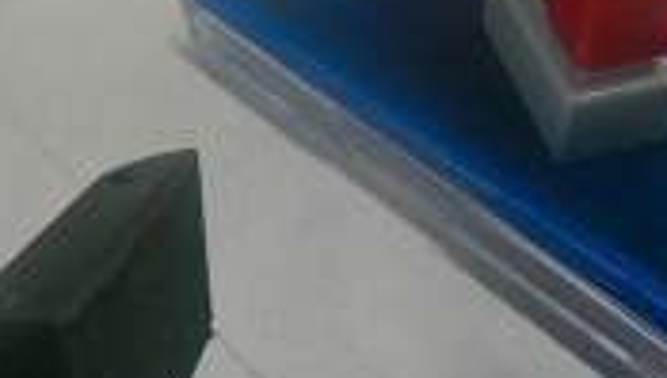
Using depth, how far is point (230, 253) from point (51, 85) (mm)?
67 mm
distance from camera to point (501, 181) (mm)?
151 mm
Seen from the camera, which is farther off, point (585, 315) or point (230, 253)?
point (230, 253)
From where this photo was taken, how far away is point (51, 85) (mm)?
198 mm
